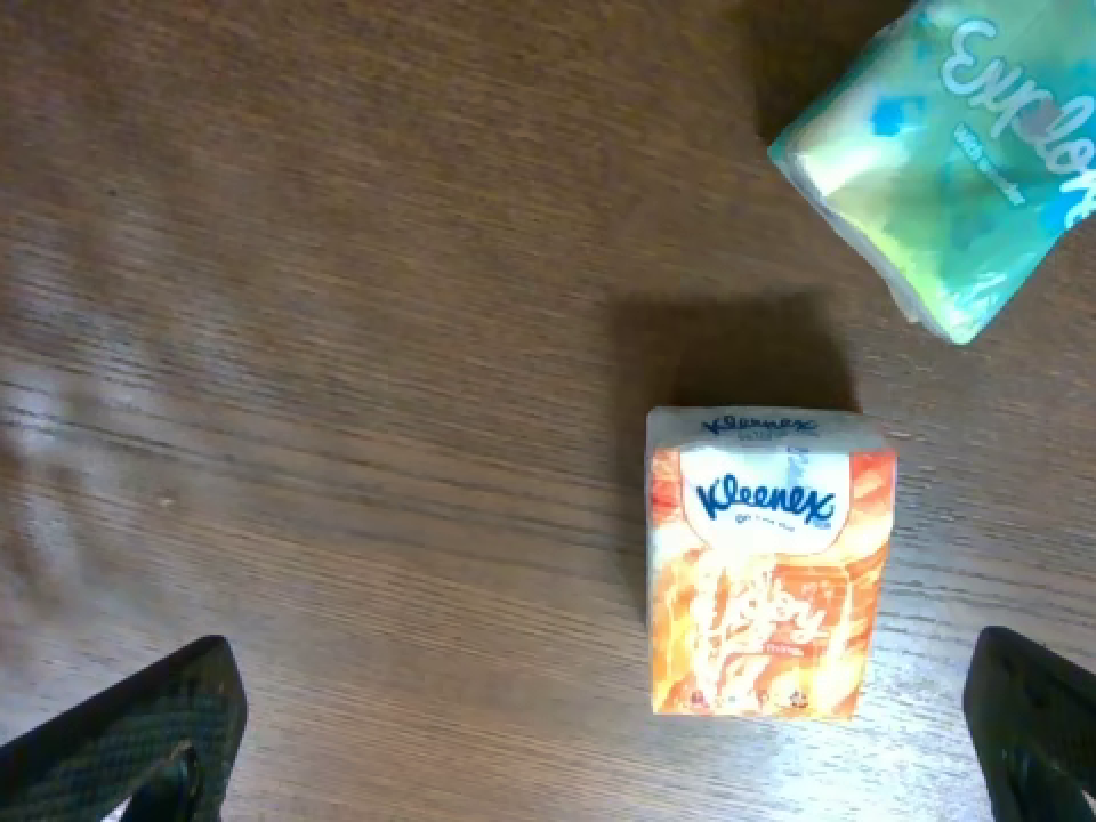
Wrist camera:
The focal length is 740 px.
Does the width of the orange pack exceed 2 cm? Yes
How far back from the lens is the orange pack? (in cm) About 15.4 cm
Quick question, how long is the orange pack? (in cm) About 7.4 cm
